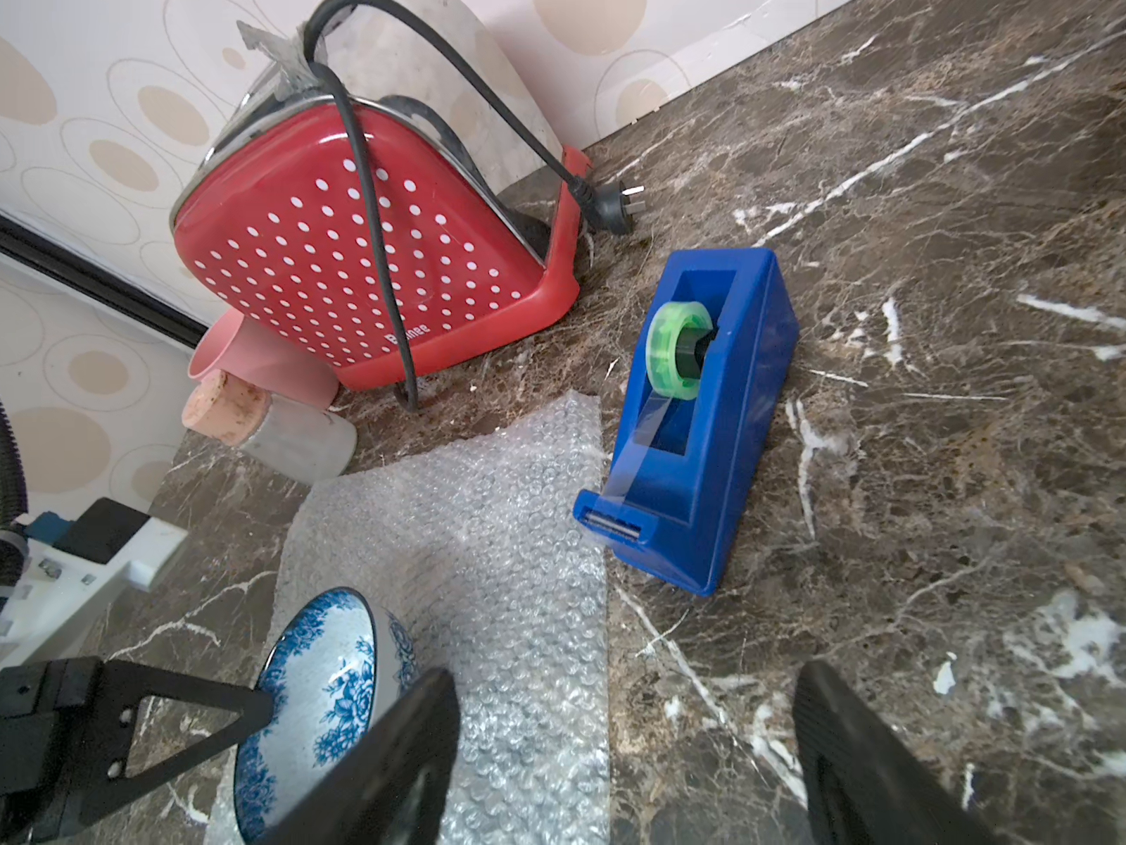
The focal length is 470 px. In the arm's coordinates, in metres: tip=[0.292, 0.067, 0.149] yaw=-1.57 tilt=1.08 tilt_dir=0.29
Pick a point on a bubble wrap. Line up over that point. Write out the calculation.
Bubble wrap: pixel (446, 532)
Spot straight below the gripper: (782, 712)
Error right in the picture ≈ -0.221 m
Error up in the picture ≈ 0.106 m
Picture right, in the arm's axes = (cos(yaw), sin(yaw)) = (cos(-1.57), sin(-1.57)) = (0.001, -1.000)
Picture up, in the arm's axes = (-sin(yaw), cos(yaw)) = (1.000, 0.001)
Move = error right · picture right + error up · picture up = -0.221 · (0.001, -1.000) + 0.106 · (1.000, 0.001) = (0.106, 0.221) m
New position = tip + move = (0.292, 0.067) + (0.106, 0.221) = (0.398, 0.288) m
Distance to move = √(0.106² + 0.221²) = 0.245 m
Lined up to begin with (within 0.02 m)? 0.245 ≥ 0.02, so no
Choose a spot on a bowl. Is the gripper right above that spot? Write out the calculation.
Bowl: pixel (333, 676)
Spot straight below the gripper: (782, 712)
Error right in the picture ≈ -0.255 m
Error up in the picture ≈ 0.017 m
Picture right, in the arm's axes = (cos(yaw), sin(yaw)) = (cos(-1.57), sin(-1.57)) = (0.001, -1.000)
Picture up, in the arm's axes = (-sin(yaw), cos(yaw)) = (1.000, 0.001)
Move = error right · picture right + error up · picture up = -0.255 · (0.001, -1.000) + 0.017 · (1.000, 0.001) = (0.017, 0.255) m
New position = tip + move = (0.292, 0.067) + (0.017, 0.255) = (0.309, 0.322) m
Distance to move = √(0.017² + 0.255²) = 0.256 m
Lined up (within 0.02 m)? 0.256 ≥ 0.02, so no
